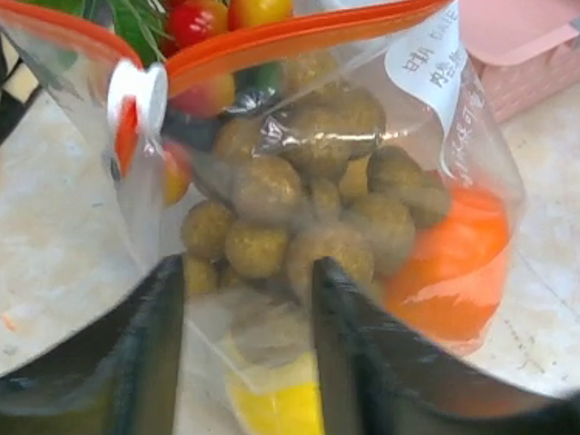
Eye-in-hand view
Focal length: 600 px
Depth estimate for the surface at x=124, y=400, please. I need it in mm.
around 76 mm

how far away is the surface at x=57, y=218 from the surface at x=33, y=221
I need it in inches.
around 0.6 in

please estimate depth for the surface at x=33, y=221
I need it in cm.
around 37.9 cm

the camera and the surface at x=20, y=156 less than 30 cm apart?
no

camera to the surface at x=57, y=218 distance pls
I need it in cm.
around 38.0 cm

